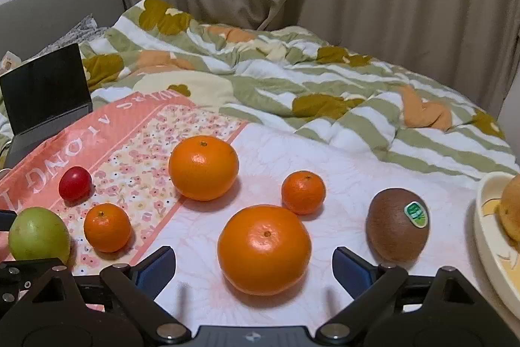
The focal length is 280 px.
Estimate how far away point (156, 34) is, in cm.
89.9
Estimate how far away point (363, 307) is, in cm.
6.6
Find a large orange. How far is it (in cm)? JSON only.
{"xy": [264, 249], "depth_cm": 15.4}
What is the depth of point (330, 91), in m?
0.776
